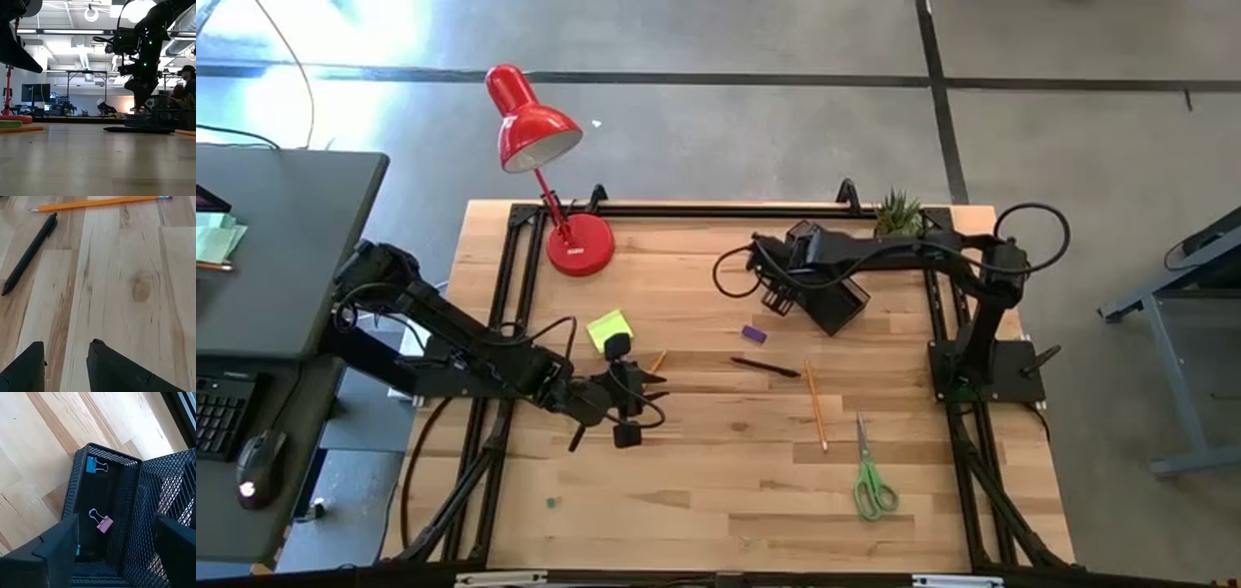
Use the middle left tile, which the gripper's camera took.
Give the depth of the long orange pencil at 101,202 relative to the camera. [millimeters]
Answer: Close to 361 millimeters.
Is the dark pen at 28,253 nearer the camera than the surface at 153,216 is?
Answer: yes
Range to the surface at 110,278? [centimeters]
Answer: 27.8 centimeters, roughly.
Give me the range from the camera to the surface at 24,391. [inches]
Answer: 2.4 inches.
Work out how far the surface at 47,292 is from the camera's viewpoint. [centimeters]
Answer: Around 26.5 centimeters.
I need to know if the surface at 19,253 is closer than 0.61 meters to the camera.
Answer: yes
